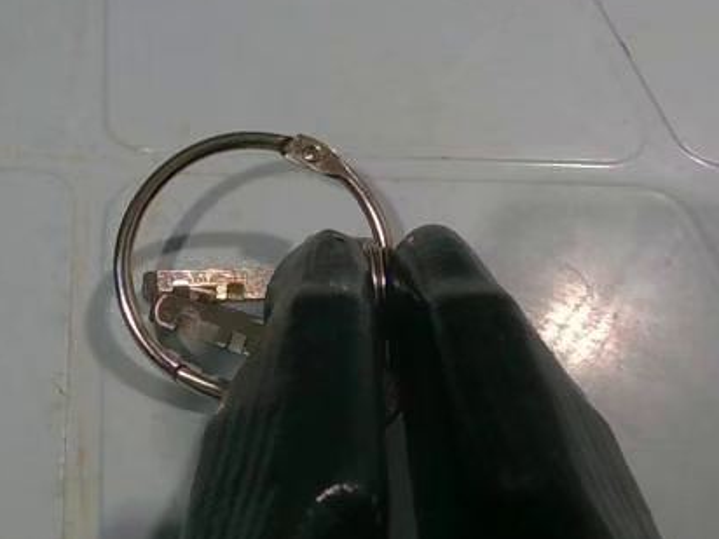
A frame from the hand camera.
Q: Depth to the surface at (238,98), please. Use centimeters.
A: 12.7cm
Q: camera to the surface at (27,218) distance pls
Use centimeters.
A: 11.2cm
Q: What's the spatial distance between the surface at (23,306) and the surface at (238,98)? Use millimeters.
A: 52mm
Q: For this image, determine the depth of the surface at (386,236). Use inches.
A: 4.9in
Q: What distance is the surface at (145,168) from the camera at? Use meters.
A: 0.120m
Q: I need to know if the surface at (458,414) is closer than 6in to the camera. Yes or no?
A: yes
